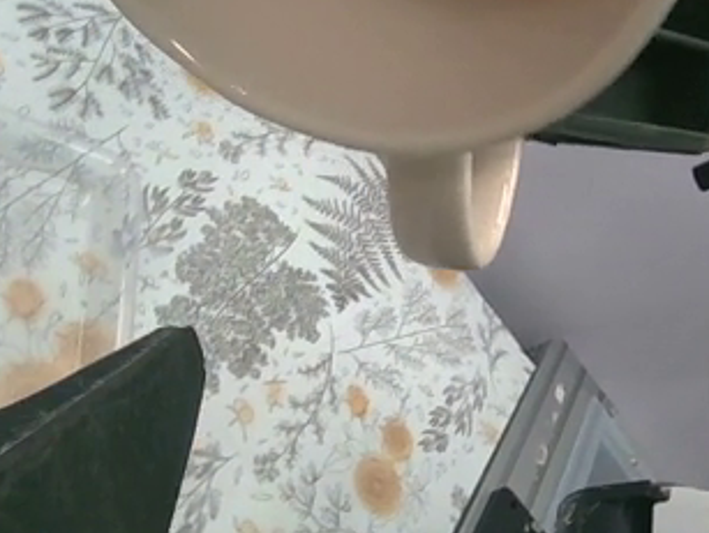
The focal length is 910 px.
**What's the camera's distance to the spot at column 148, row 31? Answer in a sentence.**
The distance between the lens and the spot at column 148, row 31 is 13.6 cm.

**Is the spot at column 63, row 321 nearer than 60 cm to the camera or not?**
yes

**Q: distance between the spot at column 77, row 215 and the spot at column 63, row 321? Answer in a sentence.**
In the real scene, the spot at column 77, row 215 and the spot at column 63, row 321 are separated by 6.5 cm, point to point.

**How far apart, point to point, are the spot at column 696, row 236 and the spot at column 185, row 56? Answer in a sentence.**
The real-world distance between the spot at column 696, row 236 and the spot at column 185, row 56 is approximately 64.5 cm.

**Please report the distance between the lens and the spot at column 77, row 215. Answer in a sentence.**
The spot at column 77, row 215 is at a depth of 51.2 cm.

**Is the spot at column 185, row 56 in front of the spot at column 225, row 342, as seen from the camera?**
yes

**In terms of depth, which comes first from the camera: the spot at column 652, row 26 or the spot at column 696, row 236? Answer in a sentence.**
Out of the spot at column 652, row 26 and the spot at column 696, row 236, closest to the camera is the spot at column 652, row 26.

